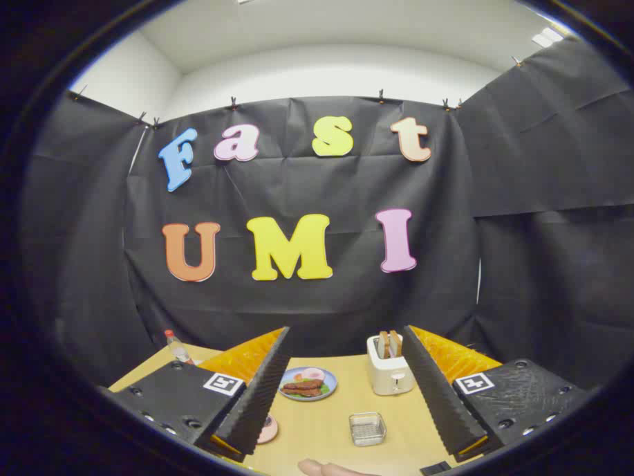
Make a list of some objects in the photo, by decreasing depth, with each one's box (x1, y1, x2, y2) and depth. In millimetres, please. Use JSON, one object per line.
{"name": "orange letter", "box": [390, 117, 431, 162], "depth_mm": 1001}
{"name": "yellow letter", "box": [313, 116, 353, 156], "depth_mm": 971}
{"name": "pink letter", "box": [375, 209, 417, 273], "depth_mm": 948}
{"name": "yellow letter", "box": [246, 214, 333, 280], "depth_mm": 918}
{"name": "pink letter", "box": [214, 124, 259, 161], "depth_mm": 911}
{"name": "blue letter", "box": [158, 128, 197, 192], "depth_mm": 859}
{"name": "orange letter", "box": [162, 222, 221, 282], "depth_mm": 823}
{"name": "white toaster", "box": [366, 336, 414, 396], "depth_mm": 471}

